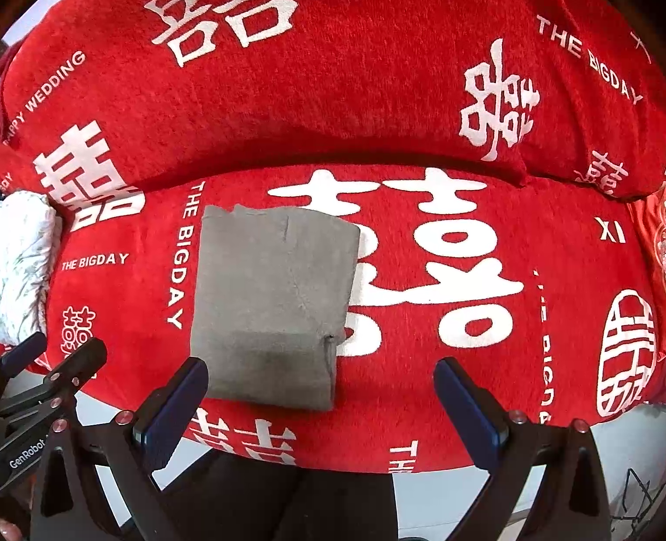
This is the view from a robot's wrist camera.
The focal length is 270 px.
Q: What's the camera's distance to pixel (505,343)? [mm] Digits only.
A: 332
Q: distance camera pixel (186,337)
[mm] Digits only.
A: 387
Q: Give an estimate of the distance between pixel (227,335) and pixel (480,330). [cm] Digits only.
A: 35.6
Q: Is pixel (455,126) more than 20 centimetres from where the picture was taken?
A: yes
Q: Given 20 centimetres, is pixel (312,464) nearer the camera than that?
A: no
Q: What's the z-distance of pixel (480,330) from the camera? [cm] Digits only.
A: 34.2
